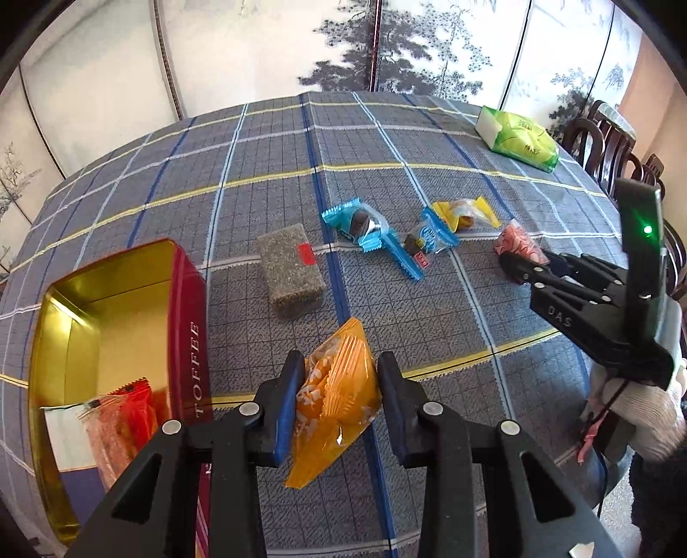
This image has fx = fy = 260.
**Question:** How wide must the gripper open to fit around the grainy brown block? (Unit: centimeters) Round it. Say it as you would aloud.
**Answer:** Four centimetres.

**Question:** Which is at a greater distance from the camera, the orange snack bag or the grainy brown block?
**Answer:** The grainy brown block.

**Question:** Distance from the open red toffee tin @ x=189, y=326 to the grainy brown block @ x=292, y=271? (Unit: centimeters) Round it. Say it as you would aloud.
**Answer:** Eight centimetres.

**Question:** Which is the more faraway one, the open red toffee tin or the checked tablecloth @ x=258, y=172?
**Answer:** The checked tablecloth.

